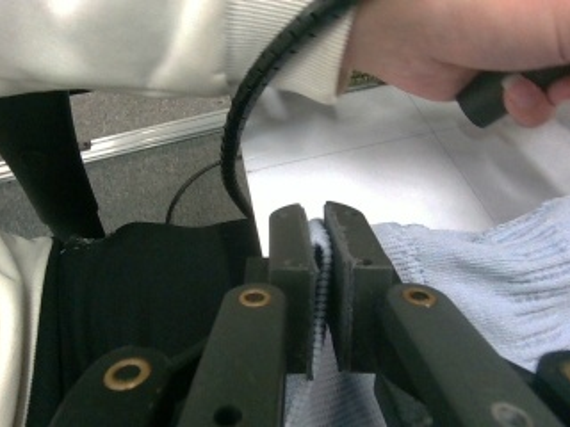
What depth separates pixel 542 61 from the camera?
143 millimetres

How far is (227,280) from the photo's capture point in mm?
271

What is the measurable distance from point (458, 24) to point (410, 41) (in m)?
0.020

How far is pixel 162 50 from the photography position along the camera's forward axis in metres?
0.173

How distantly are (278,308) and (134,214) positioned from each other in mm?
1083

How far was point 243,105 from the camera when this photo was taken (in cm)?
18.4

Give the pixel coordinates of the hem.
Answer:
(323, 267)

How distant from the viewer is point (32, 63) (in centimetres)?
17.9

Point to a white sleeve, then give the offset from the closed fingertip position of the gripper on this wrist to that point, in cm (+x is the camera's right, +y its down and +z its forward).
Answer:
[122, 45], offset (-7.9, -8.2, 5.8)

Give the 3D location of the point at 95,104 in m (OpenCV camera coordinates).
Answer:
(-0.684, -0.395, 1.376)

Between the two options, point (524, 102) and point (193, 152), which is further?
point (193, 152)

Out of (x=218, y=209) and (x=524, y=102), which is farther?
(x=218, y=209)

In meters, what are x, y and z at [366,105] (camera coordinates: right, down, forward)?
(0.050, -0.066, 0.239)

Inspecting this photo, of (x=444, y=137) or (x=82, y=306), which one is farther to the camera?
(x=82, y=306)

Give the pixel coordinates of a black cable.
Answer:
(239, 109)

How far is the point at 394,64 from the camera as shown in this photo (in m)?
0.171

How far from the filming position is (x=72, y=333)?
0.243 metres

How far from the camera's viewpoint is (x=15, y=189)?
46.39 inches

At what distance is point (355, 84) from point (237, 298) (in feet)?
0.685

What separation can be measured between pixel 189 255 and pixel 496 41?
22.8 cm
